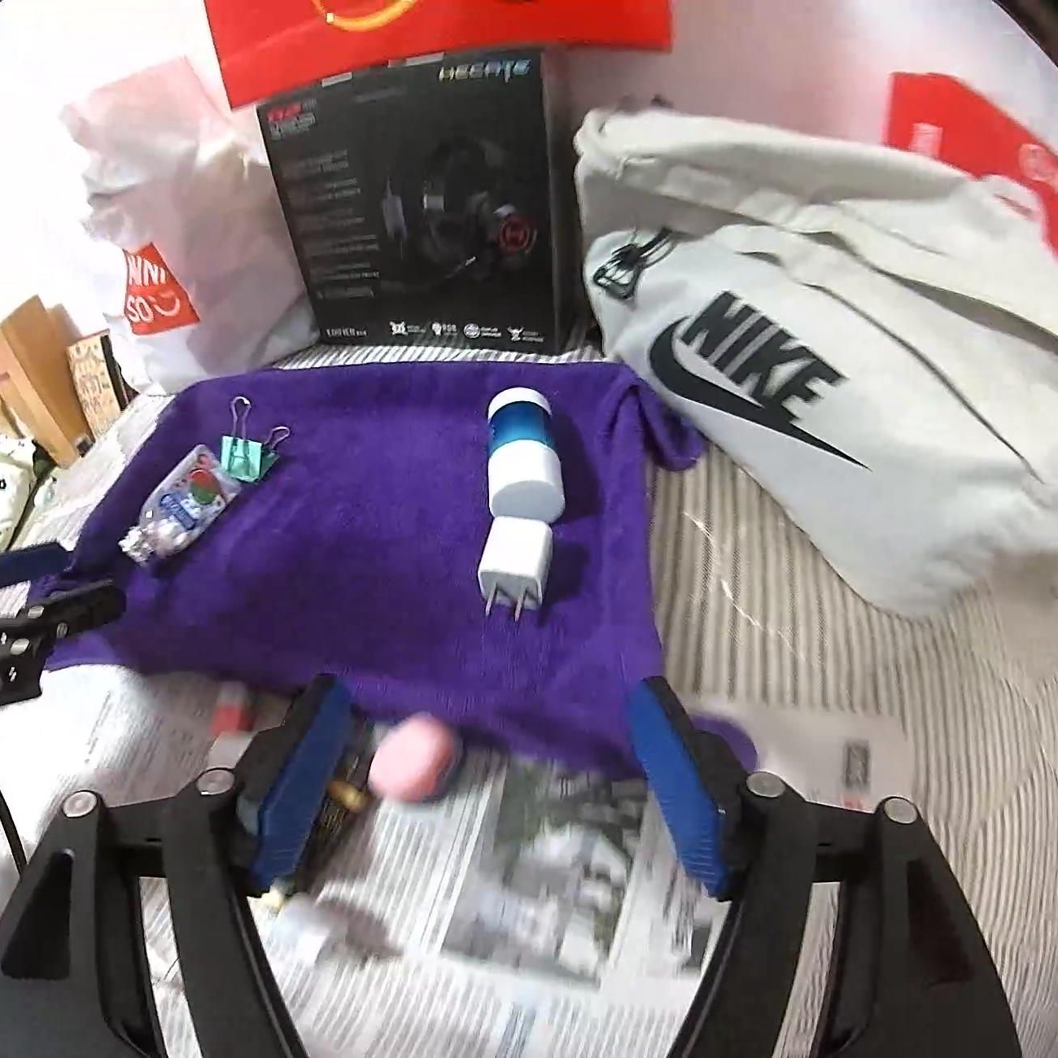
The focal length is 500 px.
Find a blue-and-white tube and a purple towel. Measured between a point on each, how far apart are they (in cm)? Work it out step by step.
Blue-and-white tube: at (522, 465), depth ≈ 22.8 cm
Purple towel: at (383, 587), depth ≈ 23.7 cm
Offset in the image plane ≈ 8.7 cm
Depth offset = 23.7 − 22.8 = 0.9 cm
Straight-line distance = √(offset in the image plane² + depth offset²) = √(8.7² + 0.9²) = 8.7 cm
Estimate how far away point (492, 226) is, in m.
0.284
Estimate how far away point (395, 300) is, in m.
0.352
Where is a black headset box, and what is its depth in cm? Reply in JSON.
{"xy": [424, 204], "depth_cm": 28.0}
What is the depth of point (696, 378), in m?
0.247
